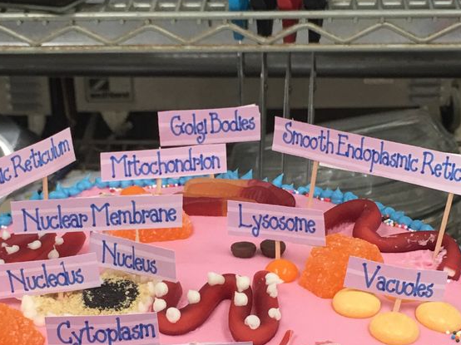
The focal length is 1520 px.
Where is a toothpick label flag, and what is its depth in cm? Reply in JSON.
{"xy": [97, 214], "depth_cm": 68.2}
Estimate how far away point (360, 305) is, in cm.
66.6
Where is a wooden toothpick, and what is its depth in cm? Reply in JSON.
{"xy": [443, 224], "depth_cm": 68.2}
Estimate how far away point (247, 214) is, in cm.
67.9
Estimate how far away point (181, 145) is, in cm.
71.7
